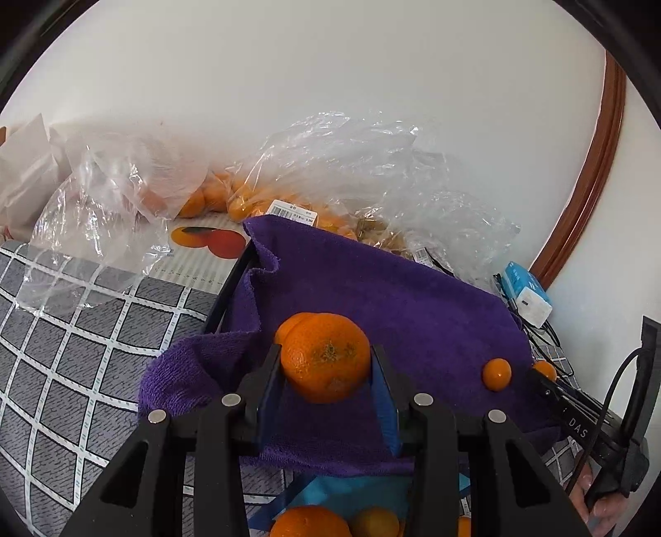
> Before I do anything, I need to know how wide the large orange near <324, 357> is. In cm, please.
approximately 3.9 centimetres
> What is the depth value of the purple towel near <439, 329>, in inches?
approximately 9.9 inches
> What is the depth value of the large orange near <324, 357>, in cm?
approximately 10.1 centimetres
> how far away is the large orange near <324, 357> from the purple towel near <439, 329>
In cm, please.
approximately 19.5 centimetres
